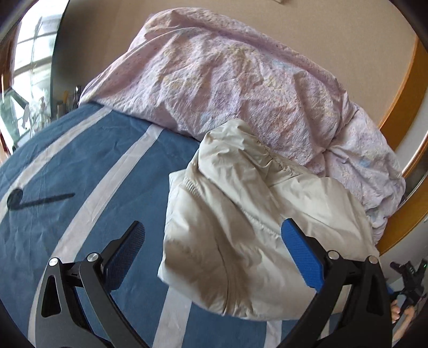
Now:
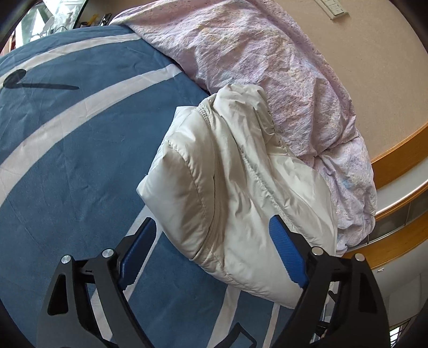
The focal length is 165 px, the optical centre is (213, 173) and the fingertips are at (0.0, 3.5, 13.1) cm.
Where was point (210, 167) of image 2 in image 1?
[210, 245]
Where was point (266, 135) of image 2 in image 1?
[262, 169]
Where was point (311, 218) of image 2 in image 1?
[329, 237]
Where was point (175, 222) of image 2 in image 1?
[196, 297]
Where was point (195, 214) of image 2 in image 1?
[210, 288]
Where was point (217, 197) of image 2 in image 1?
[227, 262]
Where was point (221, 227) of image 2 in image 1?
[239, 284]
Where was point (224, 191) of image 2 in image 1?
[232, 254]
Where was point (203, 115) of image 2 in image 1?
[190, 189]
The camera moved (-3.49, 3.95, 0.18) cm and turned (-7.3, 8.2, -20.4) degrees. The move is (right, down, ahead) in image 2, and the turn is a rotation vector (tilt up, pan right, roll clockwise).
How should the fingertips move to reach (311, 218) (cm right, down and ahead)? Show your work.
In image 1: (329, 237)
Lens distortion: too large to triangulate
Depth ≈ 16.1 cm
Right of the camera ≈ 11.2 cm
Down from the camera ≈ 5.1 cm
Offset = (right, down, depth) - fingertips = (11.2, 5.1, 16.1) - (0.0, 3.5, 13.1) = (11.2, 1.6, 3.0) cm
Would closing now pinch that exact spot? no
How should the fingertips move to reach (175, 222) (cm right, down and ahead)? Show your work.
In image 1: (196, 297)
Lens distortion: too large to triangulate
Depth ≈ 11.3 cm
Right of the camera ≈ -2.7 cm
Down from the camera ≈ 3.5 cm
Offset = (right, down, depth) - fingertips = (-2.7, 3.5, 11.3) - (0.0, 3.5, 13.1) = (-2.7, 0.0, -1.8) cm
Would closing now pinch that exact spot? maybe
